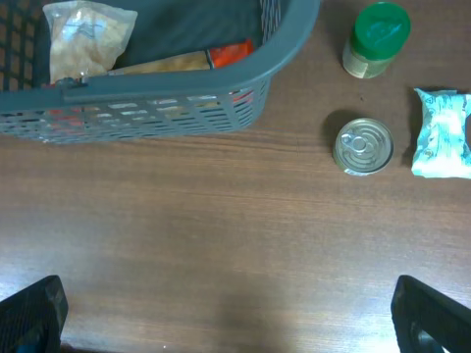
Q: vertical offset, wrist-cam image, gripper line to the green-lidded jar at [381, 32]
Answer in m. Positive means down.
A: -0.070
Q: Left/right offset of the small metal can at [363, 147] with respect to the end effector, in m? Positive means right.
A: +0.177
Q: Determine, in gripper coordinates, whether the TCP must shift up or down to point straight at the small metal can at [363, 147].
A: down
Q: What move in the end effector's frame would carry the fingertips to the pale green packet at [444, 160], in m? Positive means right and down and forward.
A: +0.278, +0.083, +0.316
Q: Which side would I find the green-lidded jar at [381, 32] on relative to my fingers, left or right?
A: right
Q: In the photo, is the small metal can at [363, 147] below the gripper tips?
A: no
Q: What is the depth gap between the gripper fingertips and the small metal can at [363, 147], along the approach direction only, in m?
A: 0.336
